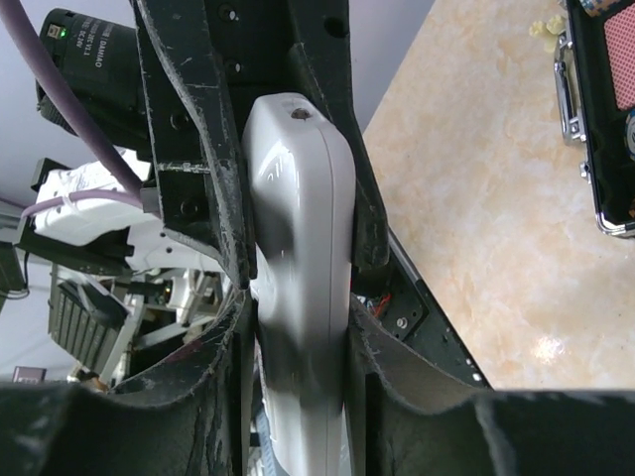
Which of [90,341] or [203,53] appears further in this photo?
[90,341]

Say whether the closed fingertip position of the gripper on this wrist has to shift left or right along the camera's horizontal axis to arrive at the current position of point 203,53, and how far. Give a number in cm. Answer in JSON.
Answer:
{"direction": "left", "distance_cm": 2.6}

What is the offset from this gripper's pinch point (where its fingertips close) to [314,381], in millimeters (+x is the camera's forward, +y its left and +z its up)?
(-32, -5, -18)

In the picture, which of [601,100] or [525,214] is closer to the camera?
[601,100]

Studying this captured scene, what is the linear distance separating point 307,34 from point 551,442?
12.6cm

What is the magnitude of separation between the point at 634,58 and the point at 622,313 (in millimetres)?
205

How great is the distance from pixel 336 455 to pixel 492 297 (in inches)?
13.87

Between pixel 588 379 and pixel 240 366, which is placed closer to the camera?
pixel 240 366

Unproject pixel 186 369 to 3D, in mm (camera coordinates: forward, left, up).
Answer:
(82, 25, -25)

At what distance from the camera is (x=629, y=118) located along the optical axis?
336 mm

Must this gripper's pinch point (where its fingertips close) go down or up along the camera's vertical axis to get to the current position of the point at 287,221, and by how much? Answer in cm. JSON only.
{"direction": "up", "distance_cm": 2.5}

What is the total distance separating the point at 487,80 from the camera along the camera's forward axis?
514 mm

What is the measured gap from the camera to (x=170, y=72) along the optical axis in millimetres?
115

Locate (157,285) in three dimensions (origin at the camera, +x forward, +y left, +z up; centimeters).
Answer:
(150.3, 56.5, -16.6)

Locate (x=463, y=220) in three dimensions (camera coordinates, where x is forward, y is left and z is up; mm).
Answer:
(501, -170, 20)

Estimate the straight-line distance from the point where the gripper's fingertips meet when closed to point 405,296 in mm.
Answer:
423

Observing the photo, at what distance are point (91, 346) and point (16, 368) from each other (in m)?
2.997

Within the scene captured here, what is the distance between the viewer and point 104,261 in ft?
1.489

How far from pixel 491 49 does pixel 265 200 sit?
52.5 cm

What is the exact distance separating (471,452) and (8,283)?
0.928 meters

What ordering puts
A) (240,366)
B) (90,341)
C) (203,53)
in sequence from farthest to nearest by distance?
(90,341) > (203,53) > (240,366)

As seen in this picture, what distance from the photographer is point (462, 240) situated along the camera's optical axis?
0.497 metres

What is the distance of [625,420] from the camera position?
1.28 inches

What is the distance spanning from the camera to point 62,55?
0.653ft

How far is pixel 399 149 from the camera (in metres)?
0.646

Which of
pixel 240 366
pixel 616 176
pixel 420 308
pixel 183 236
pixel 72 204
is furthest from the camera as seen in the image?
pixel 420 308

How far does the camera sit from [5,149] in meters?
0.664
